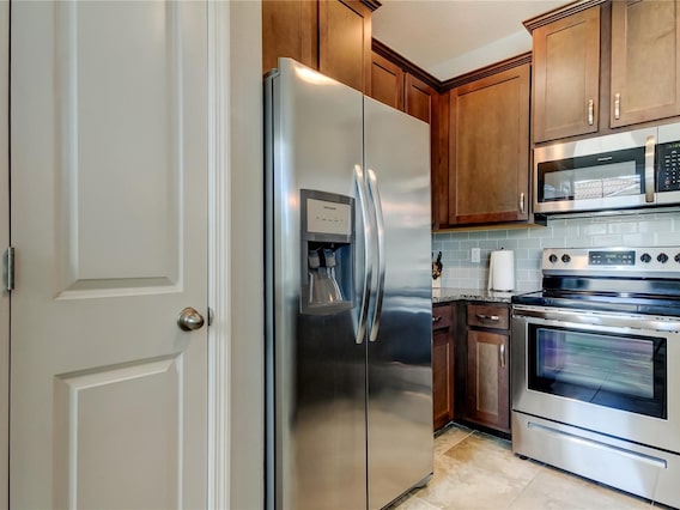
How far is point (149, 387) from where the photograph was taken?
3.72 feet

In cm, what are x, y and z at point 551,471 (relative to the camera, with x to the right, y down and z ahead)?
(113, 116, 215)

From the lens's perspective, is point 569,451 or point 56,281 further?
point 569,451

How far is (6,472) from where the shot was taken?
0.89 m

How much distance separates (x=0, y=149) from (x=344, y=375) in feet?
4.05

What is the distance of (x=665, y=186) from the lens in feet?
6.63

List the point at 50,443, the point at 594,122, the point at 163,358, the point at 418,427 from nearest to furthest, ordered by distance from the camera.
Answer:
1. the point at 50,443
2. the point at 163,358
3. the point at 418,427
4. the point at 594,122

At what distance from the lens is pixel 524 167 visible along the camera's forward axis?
259 centimetres

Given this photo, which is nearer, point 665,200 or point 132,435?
point 132,435

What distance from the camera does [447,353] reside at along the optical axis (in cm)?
254

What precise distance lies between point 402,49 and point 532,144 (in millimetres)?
1208

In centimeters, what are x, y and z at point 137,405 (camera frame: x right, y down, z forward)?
(-57, 42, 111)

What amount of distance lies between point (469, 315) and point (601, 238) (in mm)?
943

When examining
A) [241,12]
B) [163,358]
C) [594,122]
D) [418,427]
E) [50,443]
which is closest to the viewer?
[50,443]

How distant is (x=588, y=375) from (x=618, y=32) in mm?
1828

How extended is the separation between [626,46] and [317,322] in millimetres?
2211

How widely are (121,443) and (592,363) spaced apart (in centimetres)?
213

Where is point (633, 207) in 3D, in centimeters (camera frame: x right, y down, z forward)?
(158, -25, 217)

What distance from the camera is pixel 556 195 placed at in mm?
2403

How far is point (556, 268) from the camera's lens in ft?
8.49

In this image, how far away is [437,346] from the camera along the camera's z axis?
2443 mm

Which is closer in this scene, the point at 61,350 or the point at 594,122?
the point at 61,350

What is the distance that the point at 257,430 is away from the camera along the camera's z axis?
4.58 ft
